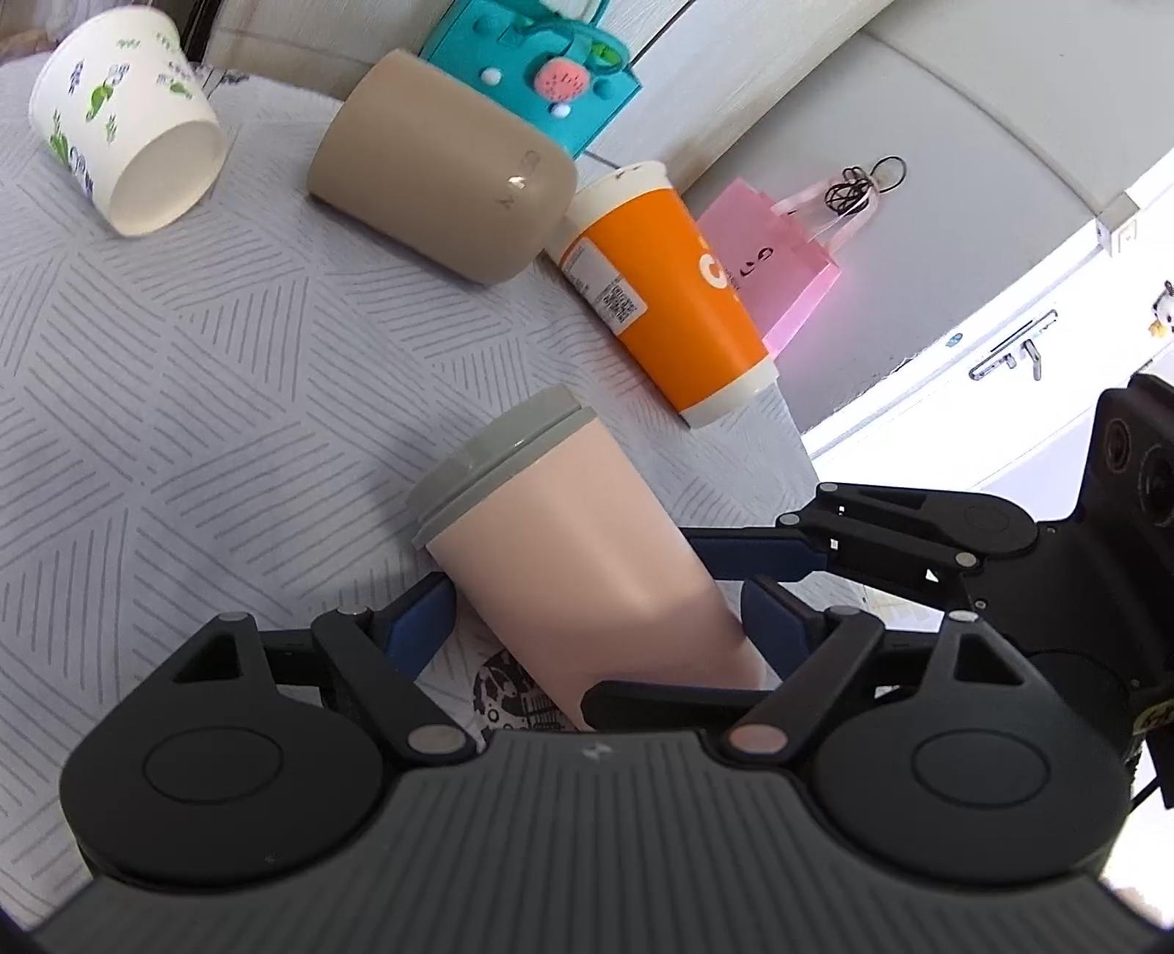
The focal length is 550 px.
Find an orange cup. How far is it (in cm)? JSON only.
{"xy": [625, 243], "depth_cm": 25.9}
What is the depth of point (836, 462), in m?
1.022
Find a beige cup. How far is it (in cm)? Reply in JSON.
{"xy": [544, 525], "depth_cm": 12.9}
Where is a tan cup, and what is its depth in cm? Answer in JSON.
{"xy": [422, 157], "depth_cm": 18.3}
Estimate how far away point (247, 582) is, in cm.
12.1
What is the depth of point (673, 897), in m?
0.034
